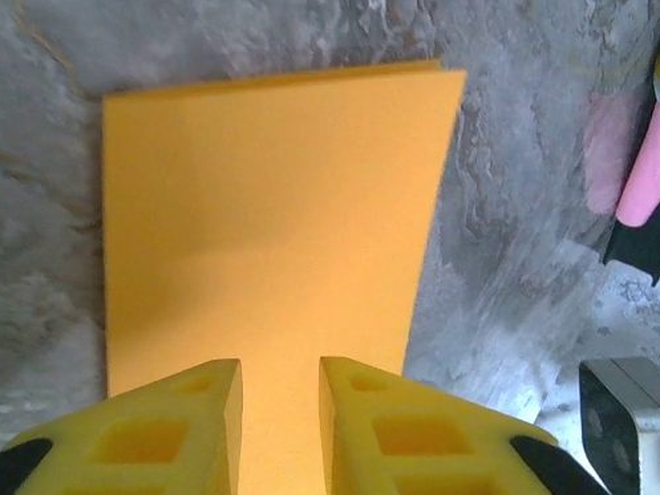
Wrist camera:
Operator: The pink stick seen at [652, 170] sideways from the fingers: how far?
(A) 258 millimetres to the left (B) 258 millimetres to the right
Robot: (B) 258 millimetres to the right
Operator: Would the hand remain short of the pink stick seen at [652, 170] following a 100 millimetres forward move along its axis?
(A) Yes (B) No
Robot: (A) Yes
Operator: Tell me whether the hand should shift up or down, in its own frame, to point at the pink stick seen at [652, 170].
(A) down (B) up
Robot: (A) down
